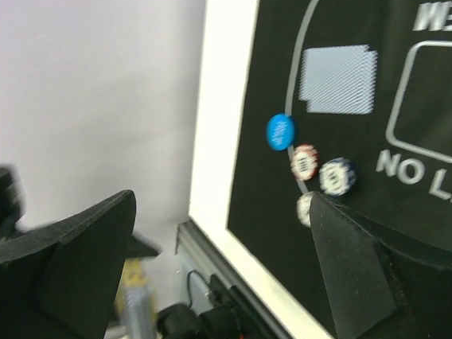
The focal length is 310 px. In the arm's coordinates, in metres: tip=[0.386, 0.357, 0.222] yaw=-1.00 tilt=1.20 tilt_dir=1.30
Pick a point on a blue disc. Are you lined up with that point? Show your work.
Blue disc: at (281, 126)
Where the gripper would land if lowered straight down: (450, 169)
Error right in the picture ≈ -0.211 m
Error up in the picture ≈ 0.036 m
Picture right, in the arm's axes = (cos(yaw), sin(yaw)) = (cos(-1.00), sin(-1.00)) = (0.540, -0.841)
Picture up, in the arm's axes = (-sin(yaw), cos(yaw)) = (0.841, 0.540)
Move = error right · picture right + error up · picture up = -0.211 · (0.540, -0.841) + 0.036 · (0.841, 0.540) = (-0.084, 0.197) m
New position = tip + move = (0.386, 0.357) + (-0.084, 0.197) = (0.302, 0.554) m
Length of the move = √((-0.084)² + 0.197²) = 0.214 m
Lined up (within 0.02 m)? 0.214 ≥ 0.02, so no
